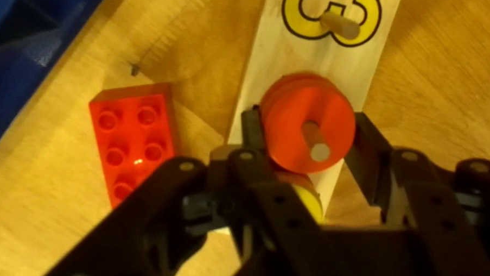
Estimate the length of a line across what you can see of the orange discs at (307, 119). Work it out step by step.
Actual span ~ 4.1 cm
Edges: (299, 73), (318, 172)
Span in the image = sqrt((318 - 299)**2 + (172 - 73)**2) = 101 px
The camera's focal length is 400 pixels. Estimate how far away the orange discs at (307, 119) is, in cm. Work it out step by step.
Depth = focal length * actual span / span in the image = 400 * 4.1 / 101 = 16.2 cm
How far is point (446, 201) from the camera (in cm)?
9.7
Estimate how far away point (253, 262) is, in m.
0.087
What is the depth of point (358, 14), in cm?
16.2
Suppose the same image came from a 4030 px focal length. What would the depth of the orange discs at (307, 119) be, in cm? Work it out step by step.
Depth = focal length * actual span / span in the image = 4030 * 4.1 / 101 = 163.6 cm
